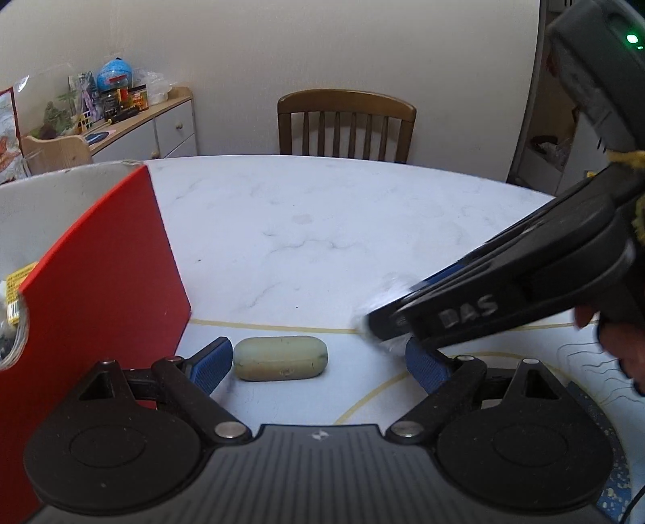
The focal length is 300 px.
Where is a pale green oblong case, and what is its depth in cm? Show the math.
Pixel: (281, 358)
Opposite edges: (280, 336), (281, 381)
Span in pixels = √((281 − 280)² + (381 − 336)²) = 45 px
Real span ≈ 2.5 cm
Depth = focal length × real span / span in pixels = 300 × 2.5 / 45 = 16.7 cm
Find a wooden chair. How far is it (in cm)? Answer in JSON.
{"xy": [346, 100], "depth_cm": 86.8}
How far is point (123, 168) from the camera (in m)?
0.128
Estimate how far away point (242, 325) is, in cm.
19.2
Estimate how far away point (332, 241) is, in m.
0.265
